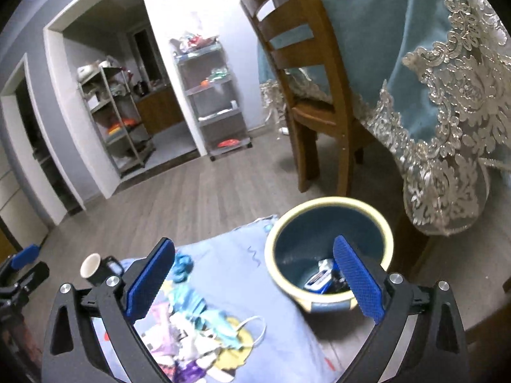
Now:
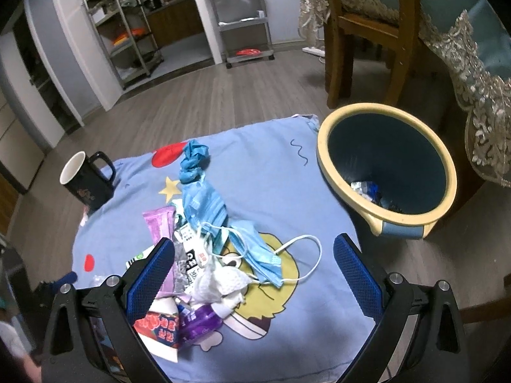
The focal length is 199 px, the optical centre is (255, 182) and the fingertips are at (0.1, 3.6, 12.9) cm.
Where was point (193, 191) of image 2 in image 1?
[179, 292]
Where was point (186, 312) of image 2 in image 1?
[181, 365]
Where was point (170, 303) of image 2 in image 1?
[169, 359]
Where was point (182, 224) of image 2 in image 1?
[175, 312]
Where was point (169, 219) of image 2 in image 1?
[166, 309]
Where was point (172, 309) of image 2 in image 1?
[170, 362]
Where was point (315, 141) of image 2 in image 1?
[264, 247]
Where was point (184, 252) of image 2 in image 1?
[177, 329]
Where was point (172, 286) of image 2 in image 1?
[170, 349]
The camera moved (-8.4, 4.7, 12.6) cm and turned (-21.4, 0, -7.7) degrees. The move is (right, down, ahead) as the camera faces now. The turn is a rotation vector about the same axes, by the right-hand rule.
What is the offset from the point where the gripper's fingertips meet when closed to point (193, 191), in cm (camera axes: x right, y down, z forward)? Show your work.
In image 1: (179, 292)
Lens distortion: too large to triangulate
Depth by eye ≈ 22.9 cm
Right of the camera ≈ -7.3 cm
Down from the camera ≈ 1.1 cm
Offset = (right, down, depth) − fingertips = (-7.3, 1.1, 22.9) − (0.1, 3.6, 12.9) = (-7.4, -2.5, 10.0) cm
If I closed now, would that point be between the fingertips? no
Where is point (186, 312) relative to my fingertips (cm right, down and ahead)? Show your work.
In image 1: (181, 365)
Lens distortion: too large to triangulate
Depth by eye ≈ 18.4 cm
Right of the camera ≈ -8.0 cm
Down from the camera ≈ 15.0 cm
Offset = (right, down, depth) − fingertips = (-8.0, 15.0, 18.4) − (0.1, 3.6, 12.9) = (-8.1, 11.4, 5.5) cm
If I closed now, would that point be between the fingertips? no
